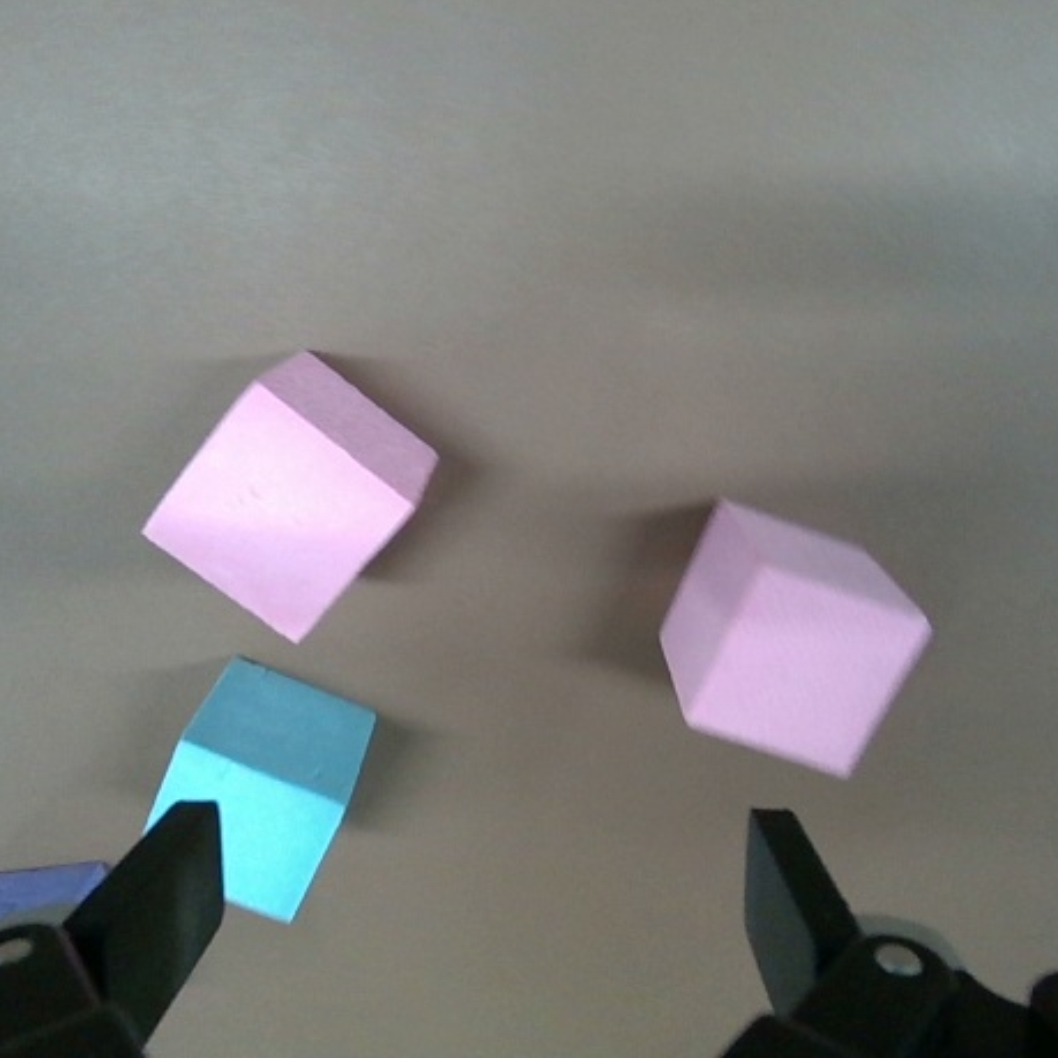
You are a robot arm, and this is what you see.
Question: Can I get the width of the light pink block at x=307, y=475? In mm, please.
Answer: 61 millimetres.

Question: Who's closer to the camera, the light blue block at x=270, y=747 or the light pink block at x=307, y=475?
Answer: The light pink block.

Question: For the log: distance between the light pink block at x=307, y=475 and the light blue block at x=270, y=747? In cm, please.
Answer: 11.1 centimetres.

